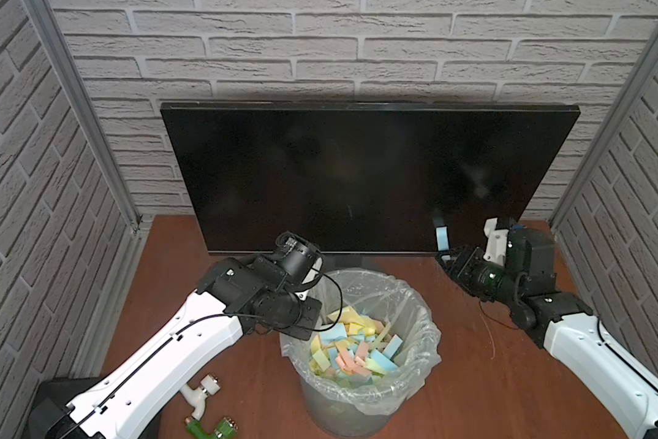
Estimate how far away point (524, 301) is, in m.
0.636
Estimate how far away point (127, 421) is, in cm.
42.2
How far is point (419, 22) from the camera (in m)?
0.863
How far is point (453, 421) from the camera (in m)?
0.886
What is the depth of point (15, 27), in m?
0.789
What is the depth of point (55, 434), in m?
0.406
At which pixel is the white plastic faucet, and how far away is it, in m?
(195, 397), 0.896 m
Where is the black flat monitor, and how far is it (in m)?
(363, 178), 0.977 m
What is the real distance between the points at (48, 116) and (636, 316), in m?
1.288
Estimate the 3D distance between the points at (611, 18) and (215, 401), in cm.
108.1
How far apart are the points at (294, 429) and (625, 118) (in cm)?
97.9
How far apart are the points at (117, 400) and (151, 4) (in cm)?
75.3
